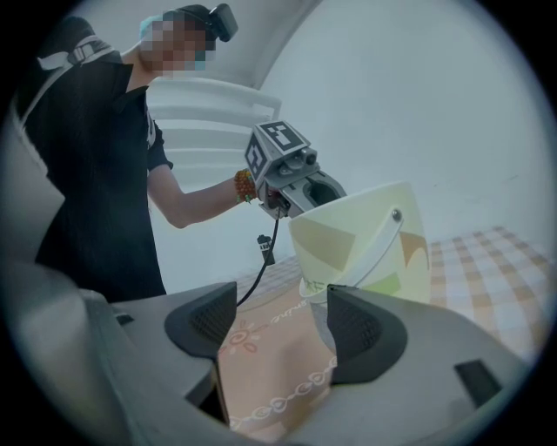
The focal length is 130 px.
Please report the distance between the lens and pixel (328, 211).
approximately 0.110m
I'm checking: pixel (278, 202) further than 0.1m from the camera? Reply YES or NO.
YES
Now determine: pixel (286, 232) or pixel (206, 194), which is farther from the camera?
pixel (286, 232)
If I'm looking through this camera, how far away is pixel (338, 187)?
approximately 0.196m
